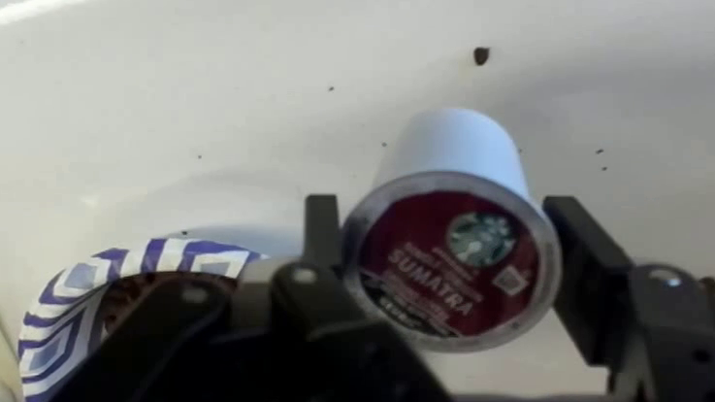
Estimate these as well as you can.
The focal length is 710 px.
- If you stretched a string from point column 255, row 7 straight to point column 402, row 395, how long would it be, in millimetres?
= 165
- Where in the image do you see the counter, and how far from the camera (in millimetres)? If something is missing from the image, reply "unknown".
= column 168, row 56, 235 mm
- Point to a k-cup, then give the depth in millimetres. If something is missing from the image, reply "unknown".
= column 453, row 265, 150 mm
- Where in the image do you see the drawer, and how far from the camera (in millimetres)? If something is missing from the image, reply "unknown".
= unknown
